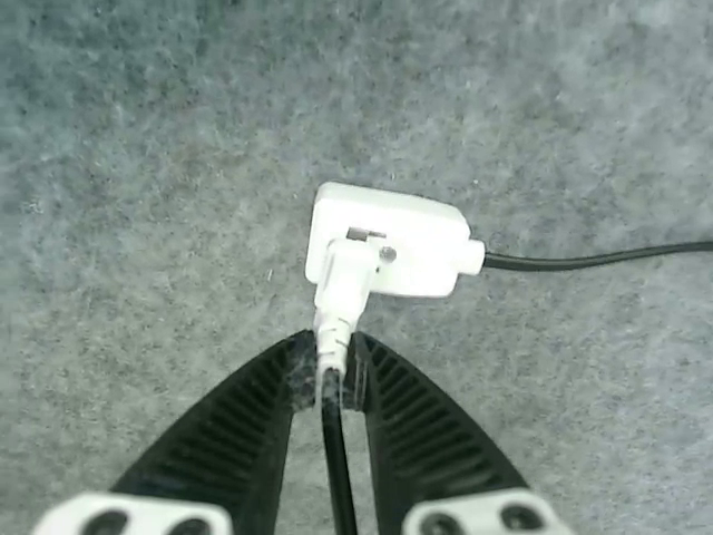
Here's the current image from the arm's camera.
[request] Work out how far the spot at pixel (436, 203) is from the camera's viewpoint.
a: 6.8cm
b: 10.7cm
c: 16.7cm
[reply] c: 16.7cm
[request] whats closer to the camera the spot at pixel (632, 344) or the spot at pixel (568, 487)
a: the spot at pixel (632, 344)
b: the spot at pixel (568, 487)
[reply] a: the spot at pixel (632, 344)
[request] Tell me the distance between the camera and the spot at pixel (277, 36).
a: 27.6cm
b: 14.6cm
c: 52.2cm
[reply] b: 14.6cm
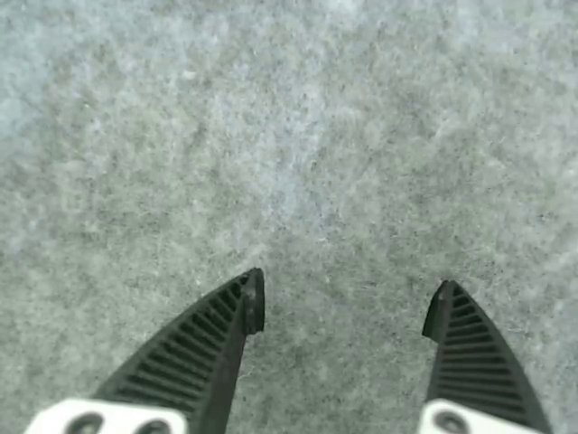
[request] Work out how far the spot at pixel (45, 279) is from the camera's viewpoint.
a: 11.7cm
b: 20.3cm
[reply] a: 11.7cm
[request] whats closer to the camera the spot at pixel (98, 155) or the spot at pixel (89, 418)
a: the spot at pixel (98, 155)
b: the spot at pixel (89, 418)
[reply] b: the spot at pixel (89, 418)
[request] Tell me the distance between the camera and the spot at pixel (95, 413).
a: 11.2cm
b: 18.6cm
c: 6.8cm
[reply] c: 6.8cm
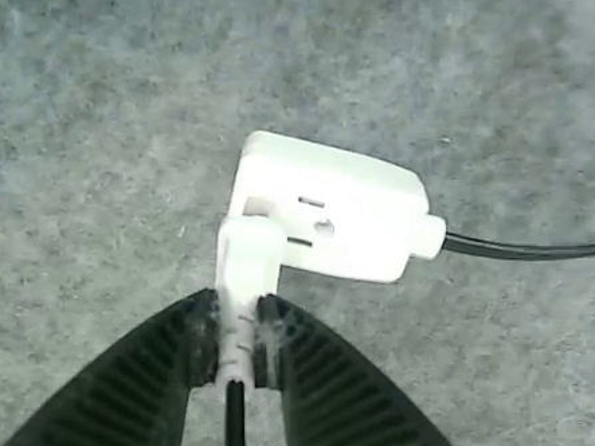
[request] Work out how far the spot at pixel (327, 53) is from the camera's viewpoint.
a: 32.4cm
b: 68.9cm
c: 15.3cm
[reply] c: 15.3cm
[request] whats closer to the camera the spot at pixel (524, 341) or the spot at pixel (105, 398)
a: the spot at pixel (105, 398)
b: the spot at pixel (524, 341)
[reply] a: the spot at pixel (105, 398)
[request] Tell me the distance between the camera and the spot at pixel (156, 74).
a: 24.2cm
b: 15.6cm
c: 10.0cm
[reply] b: 15.6cm
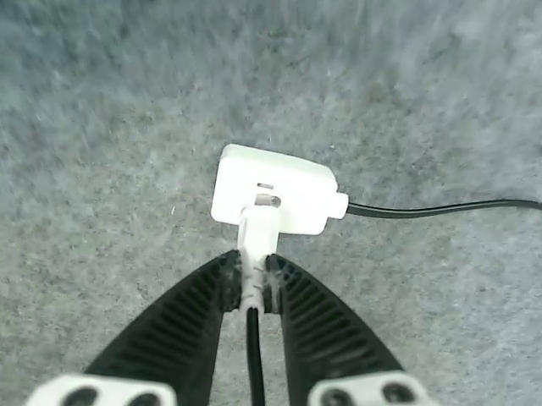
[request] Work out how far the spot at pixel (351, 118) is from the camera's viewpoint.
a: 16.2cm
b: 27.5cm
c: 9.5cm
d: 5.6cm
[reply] a: 16.2cm
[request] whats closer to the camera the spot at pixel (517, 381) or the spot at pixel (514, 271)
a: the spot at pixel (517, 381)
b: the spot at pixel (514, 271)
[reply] b: the spot at pixel (514, 271)
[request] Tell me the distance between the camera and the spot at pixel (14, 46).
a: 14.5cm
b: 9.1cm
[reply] a: 14.5cm
